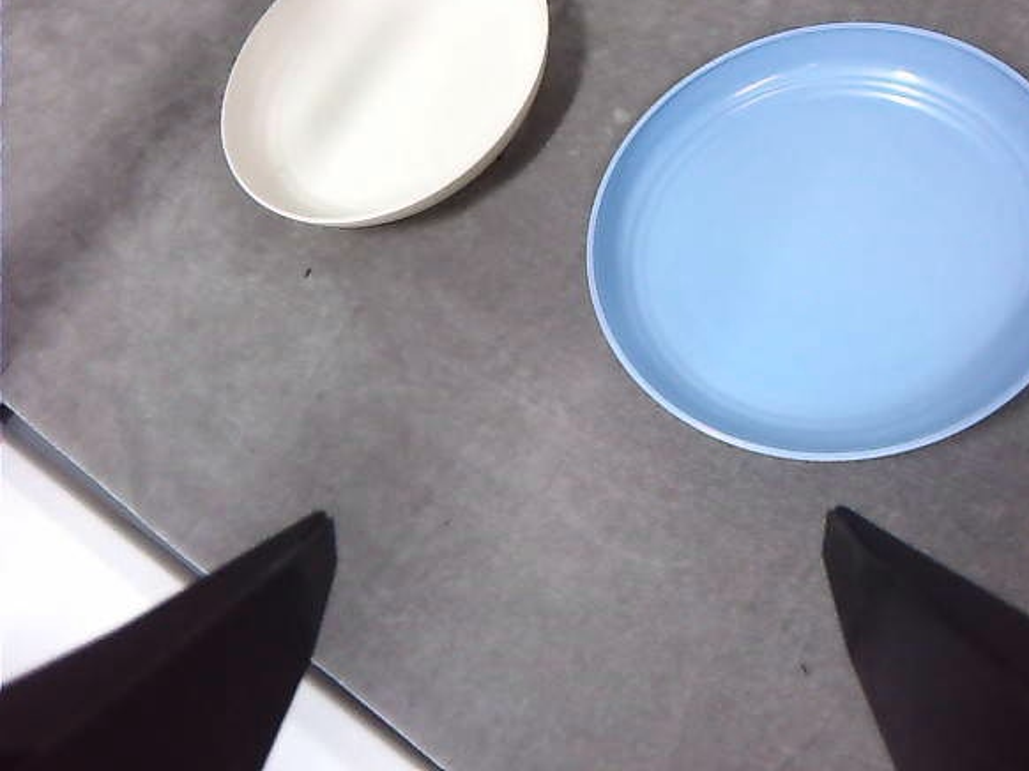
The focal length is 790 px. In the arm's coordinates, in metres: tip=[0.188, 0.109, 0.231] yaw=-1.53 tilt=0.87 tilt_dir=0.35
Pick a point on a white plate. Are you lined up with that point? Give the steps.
White plate: pixel (386, 76)
Spot straight below the gripper: (766, 651)
Gap right in the picture ≈ -0.185 m
Gap up in the picture ≈ 0.316 m
Picture right, in the arm's axes = (cos(yaw), sin(yaw)) = (cos(-1.53), sin(-1.53)) = (0.041, -0.999)
Picture up, in the arm's axes = (-sin(yaw), cos(yaw)) = (0.999, 0.041)
Move = gap right × picture right + gap up × picture up = -0.185 × (0.041, -0.999) + 0.316 × (0.999, 0.041) = (0.308, 0.198) m
Goal = tip + move = (0.188, 0.109) + (0.308, 0.198) = (0.496, 0.307) m
Distance to move = √(0.308² + 0.198²) = 0.366 m
Lined up (within 0.02 m)? 0.366 ≥ 0.02, so no
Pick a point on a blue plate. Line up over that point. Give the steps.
Blue plate: pixel (842, 227)
Spot straight below the gripper: (766, 651)
Gap right in the picture ≈ 0.051 m
Gap up in the picture ≈ 0.170 m
Picture right, in the arm's axes = (cos(yaw), sin(yaw)) = (cos(-1.53), sin(-1.53)) = (0.041, -0.999)
Picture up, in the arm's axes = (-sin(yaw), cos(yaw)) = (0.999, 0.041)
Move = gap right × picture right + gap up × picture up = 0.051 × (0.041, -0.999) + 0.170 × (0.999, 0.041) = (0.172, -0.044) m
Goal = tip + move = (0.188, 0.109) + (0.172, -0.044) = (0.360, 0.065) m
Distance to move = √(0.172² + (-0.044)²) = 0.178 m
Lined up before moving (within 0.02 m)? 0.178 ≥ 0.02, so no
